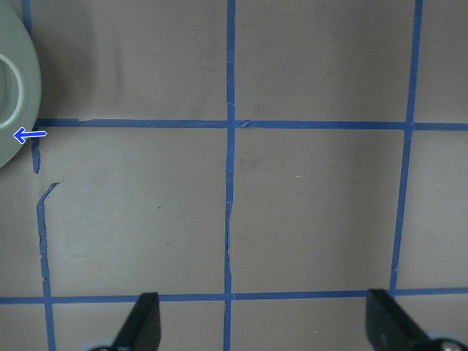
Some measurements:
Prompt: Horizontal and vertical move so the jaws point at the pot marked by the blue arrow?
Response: left 256 mm, up 80 mm

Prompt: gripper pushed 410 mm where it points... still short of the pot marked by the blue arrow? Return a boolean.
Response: false

